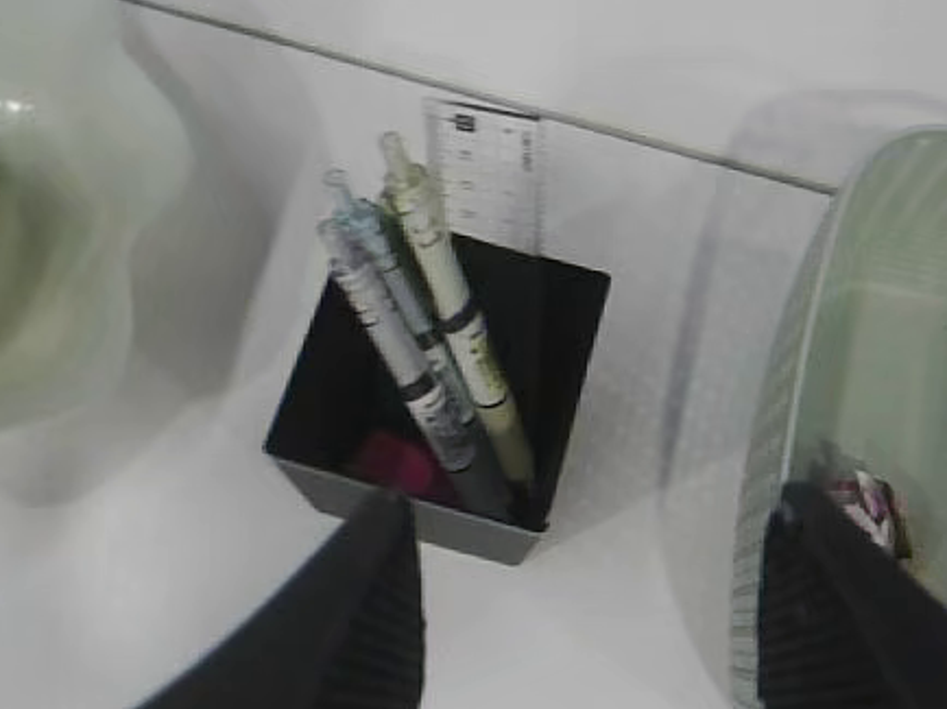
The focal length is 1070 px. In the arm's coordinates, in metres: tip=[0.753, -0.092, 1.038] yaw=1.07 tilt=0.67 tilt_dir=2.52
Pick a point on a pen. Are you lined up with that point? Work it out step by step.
Pen: pixel (415, 201)
Going straight down, the gripper lands at: (520, 536)
Gap right in the image ~ -0.028 m
Gap up in the image ~ 0.080 m
Image right, in the arm's axes = (cos(yaw), sin(yaw)) = (cos(1.07), sin(1.07)) = (0.480, 0.877)
Image up, in the arm's axes = (-sin(yaw), cos(yaw)) = (-0.877, 0.480)
Move = gap right * image right + gap up * image up = -0.028 * (0.480, 0.877) + 0.080 * (-0.877, 0.480) = (-0.084, 0.014) m
New position = tip + move = (0.753, -0.092) + (-0.084, 0.014) = (0.669, -0.078) m
Length of the move = sqrt((-0.084)**2 + 0.014**2) = 0.085 m
Lined up (within 0.02 m)? 0.085 >= 0.02, so no
